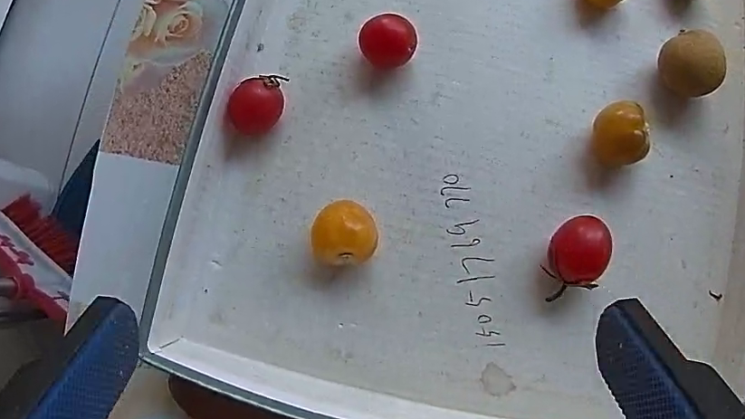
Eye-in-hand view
Confirm or deny: the yellow tomato at pixel (343,231) is wider than 2 inches. (yes/no) no
Length of the straight line joining the white shallow tray at pixel (361,397) and the yellow tomato at pixel (343,231)? Measure in inches. Answer in a sentence. The white shallow tray and the yellow tomato at pixel (343,231) sit about 2.4 inches from each other.
Work out how far the yellow tomato at pixel (343,231) is from the camera's viewpoint. Measure in inches. Answer in a sentence. The distance between the camera and the yellow tomato at pixel (343,231) comes out to 7.0 inches.
Where along the depth axis is the stemmed red tomato at pixel (578,248), counting from the camera? Measure in inches. Answer in a sentence. The depth at the stemmed red tomato at pixel (578,248) is 6.9 inches.
